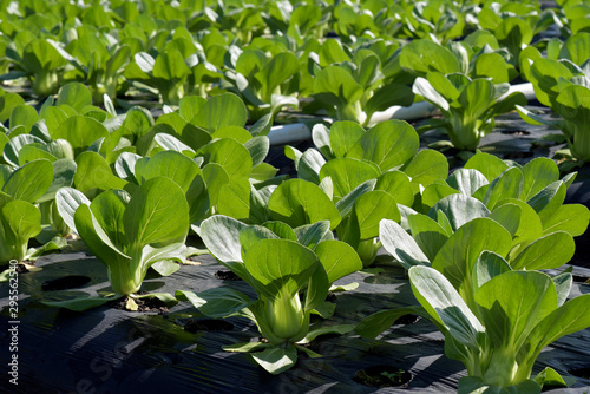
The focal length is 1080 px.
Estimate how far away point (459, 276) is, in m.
1.284
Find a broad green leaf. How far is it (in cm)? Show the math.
Location: (470, 249)
Opposite edges: (443, 273), (500, 225)
Apparent span = √((500 − 443)² + (273 − 225)²) = 75 px
Real span ≈ 8.6 cm
Distance = focal length × real span / apparent span = 1080 × 8.6 / 75 = 123.8 cm
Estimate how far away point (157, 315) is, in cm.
142.5
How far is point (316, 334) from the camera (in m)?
1.344
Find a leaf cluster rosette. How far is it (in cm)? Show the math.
Location: (276, 283)
Opposite edges: (220, 215), (316, 354)
Apparent span = √((316 − 220)² + (354 − 215)²) = 169 px
Real span ≈ 20.4 cm
Distance = focal length × real span / apparent span = 1080 × 20.4 / 169 = 130.4 cm
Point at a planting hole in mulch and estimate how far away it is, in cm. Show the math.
Location: (382, 376)
Opposite edges: (354, 376), (411, 376)
Apparent span = 411 − 354 = 57 px
Real span ≈ 6.7 cm
Distance = focal length × real span / apparent span = 1080 × 6.7 / 57 = 126.9 cm
